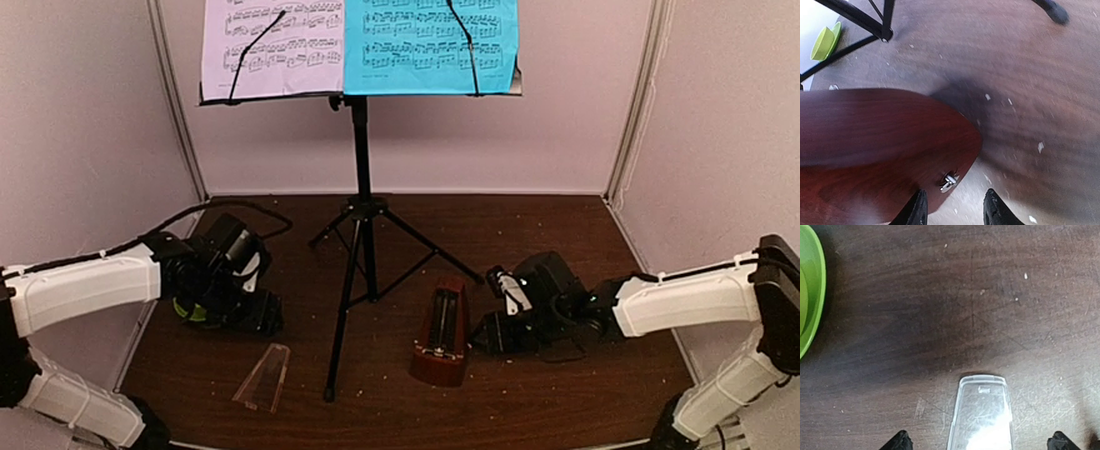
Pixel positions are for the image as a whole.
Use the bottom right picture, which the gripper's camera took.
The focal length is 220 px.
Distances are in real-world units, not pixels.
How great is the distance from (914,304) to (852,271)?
0.219 ft

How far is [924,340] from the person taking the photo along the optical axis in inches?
6.96

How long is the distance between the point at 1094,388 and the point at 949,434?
14.2cm

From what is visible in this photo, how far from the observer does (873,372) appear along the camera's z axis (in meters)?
0.181

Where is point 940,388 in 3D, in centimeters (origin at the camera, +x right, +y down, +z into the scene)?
(-0.8, 4.2, 17.8)

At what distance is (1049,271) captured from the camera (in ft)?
0.549

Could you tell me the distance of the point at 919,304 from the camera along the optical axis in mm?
175

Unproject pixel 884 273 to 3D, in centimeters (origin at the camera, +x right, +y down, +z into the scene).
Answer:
(-5.7, -5.3, 17.6)

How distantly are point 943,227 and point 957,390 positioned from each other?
13.8cm

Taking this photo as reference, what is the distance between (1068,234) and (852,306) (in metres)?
0.205

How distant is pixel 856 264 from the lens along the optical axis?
17.7 cm

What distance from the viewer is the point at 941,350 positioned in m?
0.176

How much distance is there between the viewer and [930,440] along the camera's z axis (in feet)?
0.595

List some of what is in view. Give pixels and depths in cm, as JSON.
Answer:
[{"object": "cover", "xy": [979, 429], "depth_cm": 17.8}]

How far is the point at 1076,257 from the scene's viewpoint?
16.5cm
